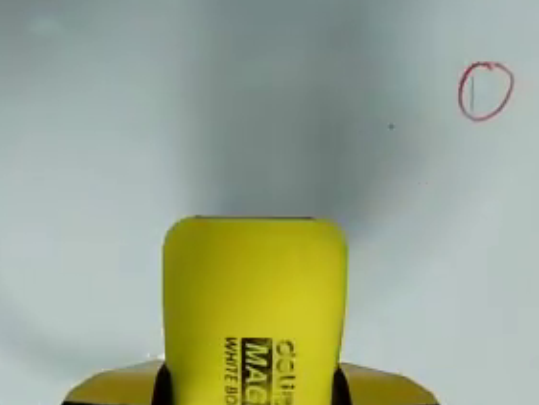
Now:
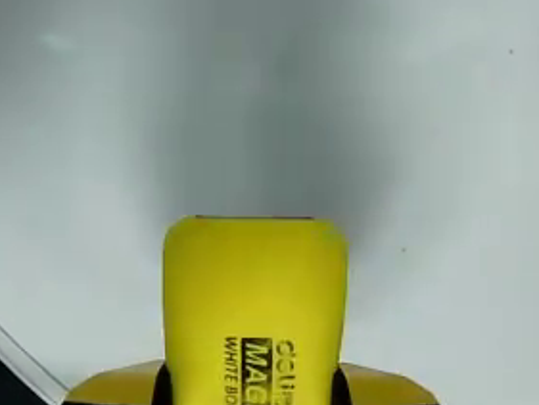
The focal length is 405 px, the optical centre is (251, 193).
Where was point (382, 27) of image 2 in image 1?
[238, 95]
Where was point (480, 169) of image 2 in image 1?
hidden
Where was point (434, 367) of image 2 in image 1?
out of view
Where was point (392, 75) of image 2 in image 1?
[236, 147]
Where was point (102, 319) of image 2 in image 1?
out of view
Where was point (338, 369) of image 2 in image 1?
on the gripper
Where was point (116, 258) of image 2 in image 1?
out of view
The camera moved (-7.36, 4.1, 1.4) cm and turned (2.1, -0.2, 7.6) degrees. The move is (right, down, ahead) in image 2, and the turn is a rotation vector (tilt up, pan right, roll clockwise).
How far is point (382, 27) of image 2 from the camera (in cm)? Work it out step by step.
Same point in image 1: (238, 95)
Lens distortion: too large to triangulate
Depth ≈ 17.5 cm
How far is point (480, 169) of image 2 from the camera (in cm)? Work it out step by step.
Same point in image 1: hidden, so can't triangulate
Depth ≈ 17.3 cm
